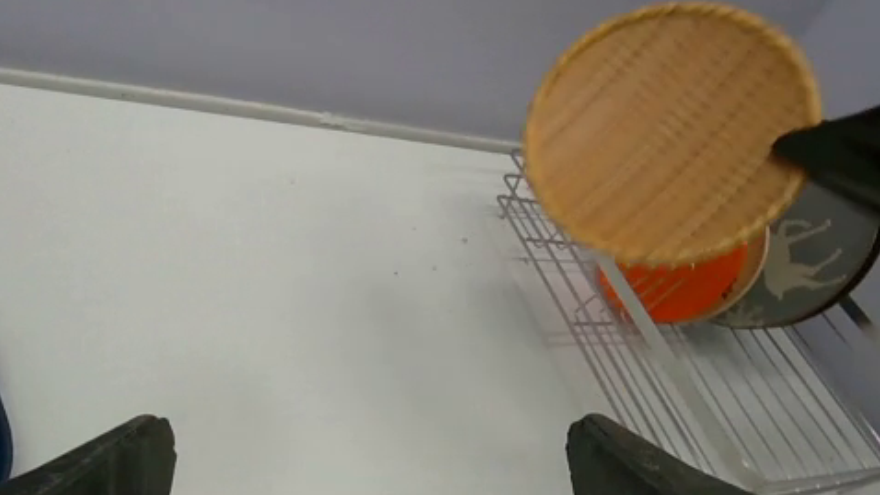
Q1. Is the 7 cm opening of the gripper wide enough for the tan waffle-textured plate located at column 654, row 124?
A1. No.

Q2. Would a robot that picked up the rack located at column 752, row 405 and carried it to the tan waffle-textured plate located at column 654, row 124 need to move it farther from the camera or closer to the camera?
A2. closer

Q3. The rack located at column 752, row 405 stays where it is. Does the tan waffle-textured plate located at column 654, row 124 need to move up or down in the image to get there?
A3. down

